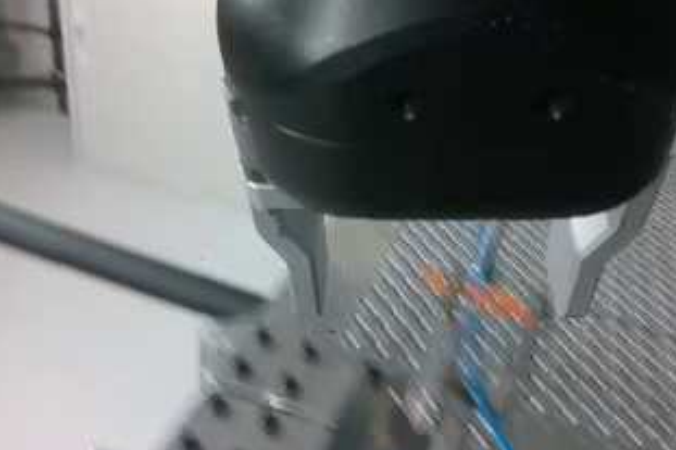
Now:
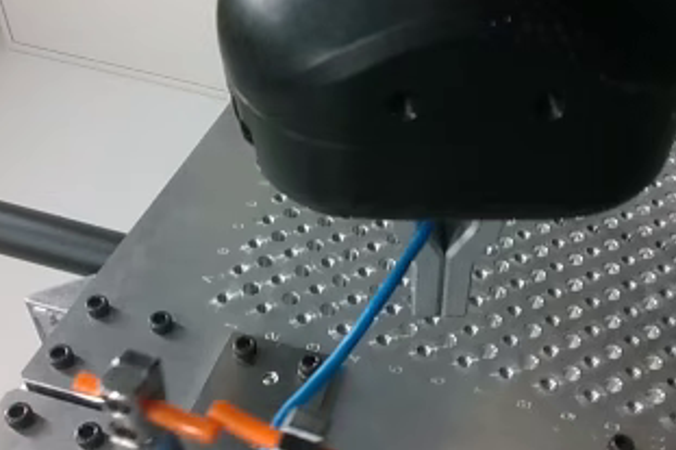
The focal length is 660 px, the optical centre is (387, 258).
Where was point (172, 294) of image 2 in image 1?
[308, 330]
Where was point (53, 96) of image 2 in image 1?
[113, 205]
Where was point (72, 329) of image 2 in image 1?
[244, 350]
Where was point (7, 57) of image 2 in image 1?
[75, 168]
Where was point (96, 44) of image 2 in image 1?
[159, 164]
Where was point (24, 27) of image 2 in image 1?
[97, 144]
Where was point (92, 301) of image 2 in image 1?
[257, 332]
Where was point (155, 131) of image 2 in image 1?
[202, 243]
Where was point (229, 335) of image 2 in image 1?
[356, 367]
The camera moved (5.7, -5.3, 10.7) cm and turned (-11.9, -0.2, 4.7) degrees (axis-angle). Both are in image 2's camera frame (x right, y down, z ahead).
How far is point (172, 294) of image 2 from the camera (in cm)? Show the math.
Match in image 1: (308, 330)
Lens distortion: small
With the camera's turn undone = (308, 330) rotated by (11.9, 0.2, -4.7) degrees = (311, 199)
Disparity in x = 311 - 172 = 139 px
Pixels from centre = 311 - 387 = -76 px
Depth = (focal length × move right - pixels from centre × move ahead) / disparity = (660 × 5.7 - (-76) × 10.7) / 139 = (3762 - (-813.2)) / 139 = 4575.2 / 139 = 32.9 cm
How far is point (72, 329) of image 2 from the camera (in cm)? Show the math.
Match in image 1: (244, 350)
Lens distortion: small
With the camera's turn undone = (244, 350) rotated by (11.9, 0.2, -4.7) degrees = (250, 224)
Disparity in x = 250 - 72 = 178 px
Pixels from centre = 250 - 387 = -137 px
Depth = (focal length × move right - pixels from centre × move ahead) / disparity = (660 × 5.7 - (-137) × 10.7) / 178 = (3762 - (-1465.9)) / 178 = 5227.9 / 178 = 29.4 cm
